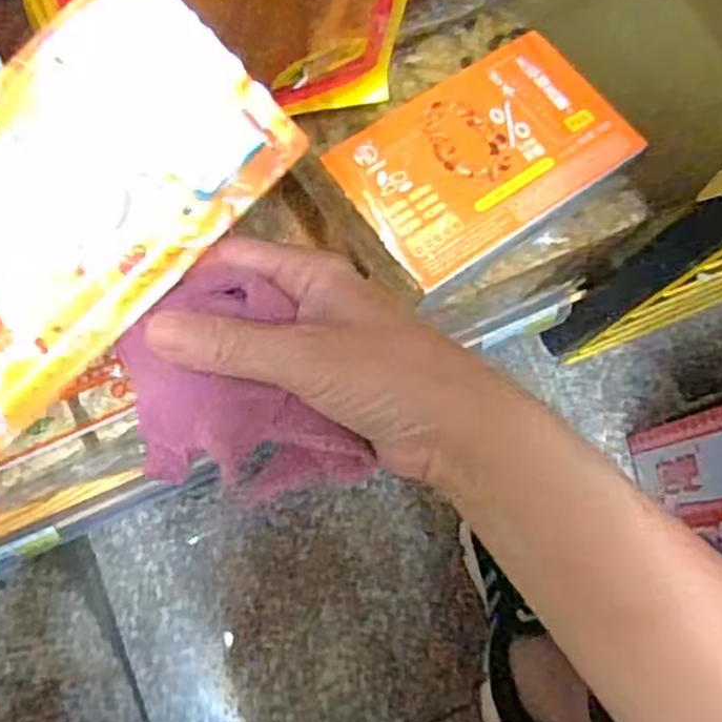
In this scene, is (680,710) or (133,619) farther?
(133,619)

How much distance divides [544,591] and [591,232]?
1.201ft

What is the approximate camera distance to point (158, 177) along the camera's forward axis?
27.4cm

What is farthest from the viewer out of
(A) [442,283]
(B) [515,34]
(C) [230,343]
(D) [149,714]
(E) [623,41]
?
(D) [149,714]

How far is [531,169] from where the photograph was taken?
0.523 metres

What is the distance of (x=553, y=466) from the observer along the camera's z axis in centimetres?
27.5

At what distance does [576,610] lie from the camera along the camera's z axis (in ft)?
0.951

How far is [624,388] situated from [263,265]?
659 mm

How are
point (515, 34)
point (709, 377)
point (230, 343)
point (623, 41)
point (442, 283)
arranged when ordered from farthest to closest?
point (709, 377)
point (623, 41)
point (515, 34)
point (442, 283)
point (230, 343)

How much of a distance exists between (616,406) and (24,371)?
2.301 ft

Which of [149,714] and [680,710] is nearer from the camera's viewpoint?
[680,710]

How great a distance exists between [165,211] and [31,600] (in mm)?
590

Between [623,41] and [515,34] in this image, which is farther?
[623,41]

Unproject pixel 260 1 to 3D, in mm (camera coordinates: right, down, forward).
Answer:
(-46, -164, 337)

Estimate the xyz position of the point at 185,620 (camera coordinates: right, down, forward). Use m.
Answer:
(-0.167, 0.239, 0.753)

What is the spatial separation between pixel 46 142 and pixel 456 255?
0.957ft

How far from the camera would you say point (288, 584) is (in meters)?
0.773

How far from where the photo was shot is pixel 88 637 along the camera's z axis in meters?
0.739

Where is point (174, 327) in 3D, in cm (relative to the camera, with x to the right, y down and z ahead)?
(-6.3, -1.2, 26.1)

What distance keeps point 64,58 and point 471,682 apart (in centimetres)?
67.3

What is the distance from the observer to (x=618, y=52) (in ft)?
2.123

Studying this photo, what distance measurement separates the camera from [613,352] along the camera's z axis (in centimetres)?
88.0

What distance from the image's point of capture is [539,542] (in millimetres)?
286
